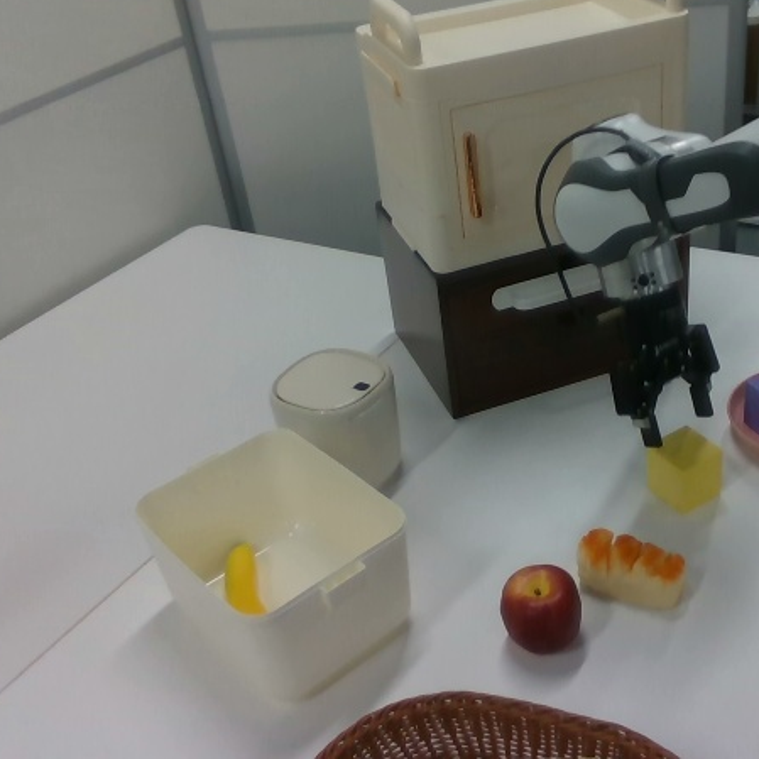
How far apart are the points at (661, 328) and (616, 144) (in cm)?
19.7
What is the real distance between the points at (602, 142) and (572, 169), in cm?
10.2
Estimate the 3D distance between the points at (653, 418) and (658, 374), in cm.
4.7
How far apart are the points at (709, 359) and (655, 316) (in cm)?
11.5
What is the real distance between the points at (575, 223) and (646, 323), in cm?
18.1
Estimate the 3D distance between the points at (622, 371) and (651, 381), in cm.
4.8
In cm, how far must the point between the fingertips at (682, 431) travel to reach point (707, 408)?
4.5
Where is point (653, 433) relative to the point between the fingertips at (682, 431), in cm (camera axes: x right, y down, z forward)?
-3.8, -0.1, -3.8
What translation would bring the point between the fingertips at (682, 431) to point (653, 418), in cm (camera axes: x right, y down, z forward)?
-3.9, -1.8, -4.4
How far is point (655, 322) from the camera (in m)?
1.080
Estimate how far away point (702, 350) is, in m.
1.158
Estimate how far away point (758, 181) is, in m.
0.798
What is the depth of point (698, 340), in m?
1.150
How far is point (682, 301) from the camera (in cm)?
109.8
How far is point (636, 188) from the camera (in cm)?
88.9
